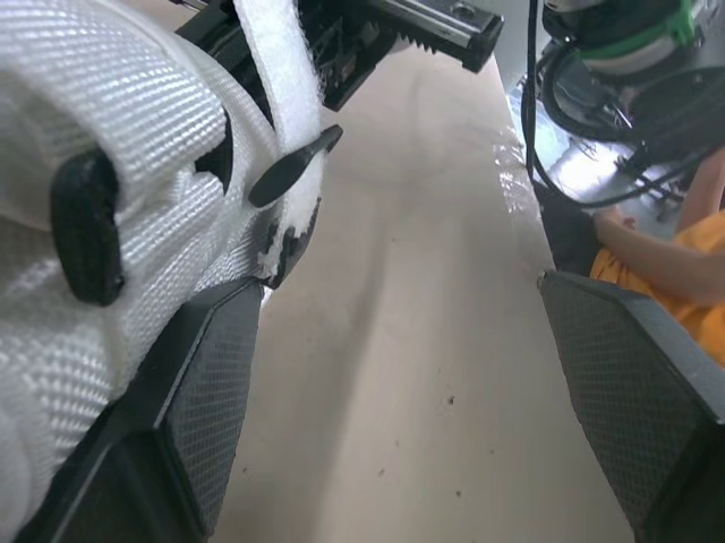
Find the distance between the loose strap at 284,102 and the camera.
about 8.8 centimetres
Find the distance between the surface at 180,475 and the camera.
about 5.9 centimetres
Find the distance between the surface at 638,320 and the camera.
about 6.7 centimetres
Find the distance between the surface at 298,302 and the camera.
about 14.0 centimetres
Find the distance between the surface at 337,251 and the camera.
about 16.5 centimetres
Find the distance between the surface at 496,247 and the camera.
about 22.9 centimetres
